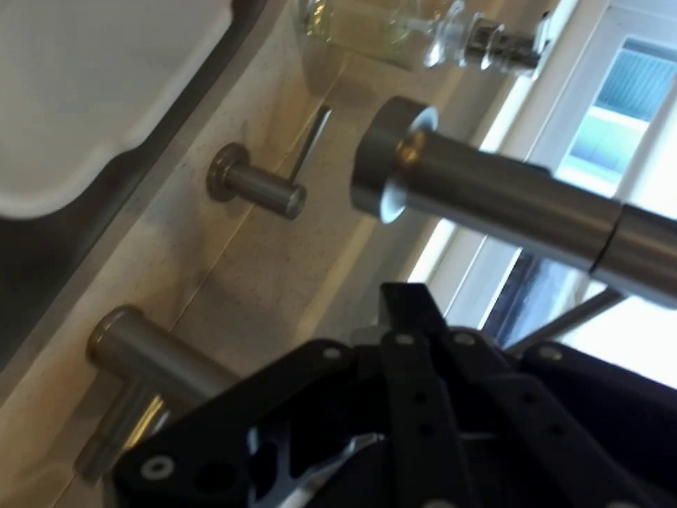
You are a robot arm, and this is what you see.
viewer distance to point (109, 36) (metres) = 0.365
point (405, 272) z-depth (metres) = 0.448
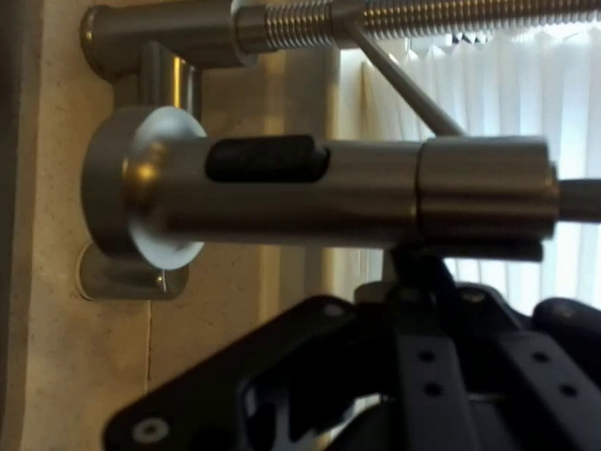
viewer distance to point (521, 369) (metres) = 0.094
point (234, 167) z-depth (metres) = 0.152
